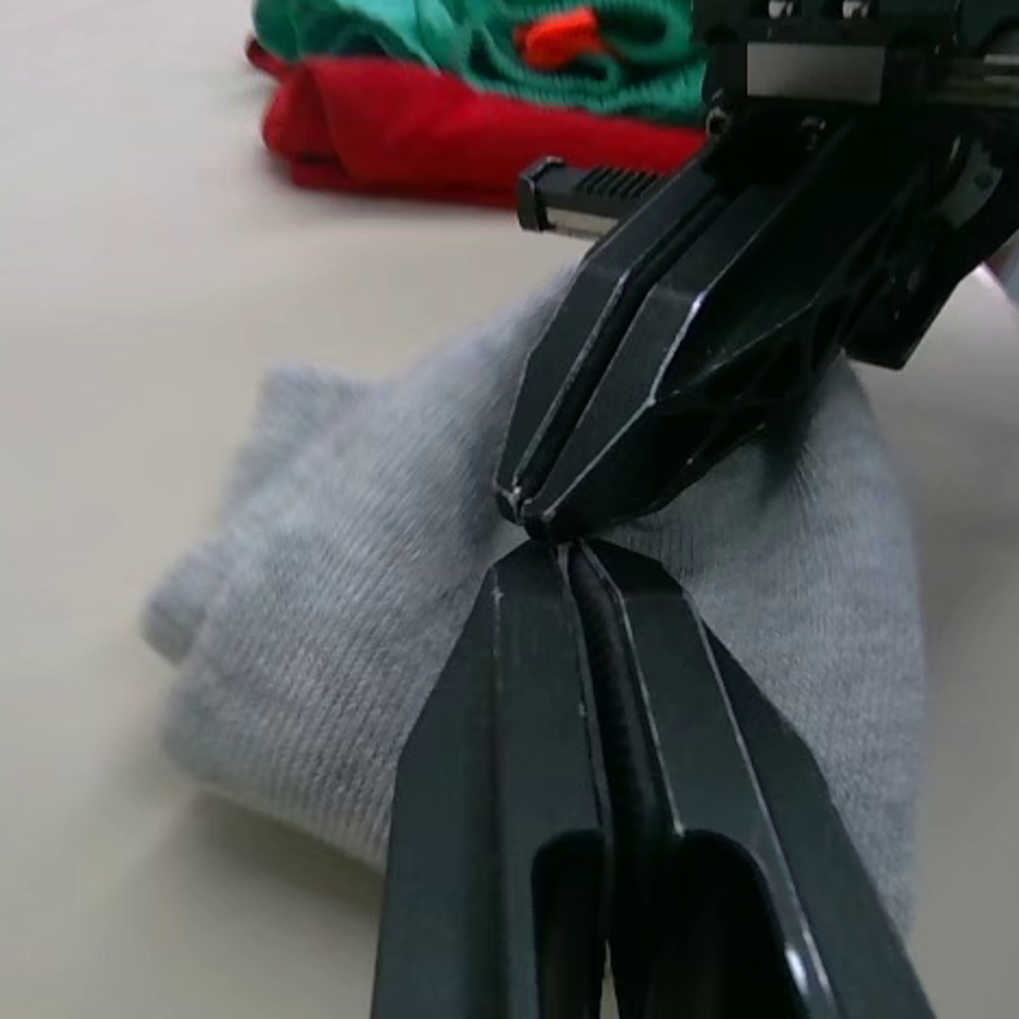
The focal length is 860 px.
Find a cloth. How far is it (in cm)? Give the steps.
Pixel: (372, 127)
Edges: (464, 200), (476, 92)
Apparent size = sqrt((476 - 464)**2 + (200 - 92)**2) = 109 px
Actual size ~ 3.3 cm
Depth = focal length * actual size / apparent size = 860 * 3.3 / 109 = 26.0 cm
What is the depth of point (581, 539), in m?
0.09
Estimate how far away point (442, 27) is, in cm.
31.2
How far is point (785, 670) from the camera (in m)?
0.10
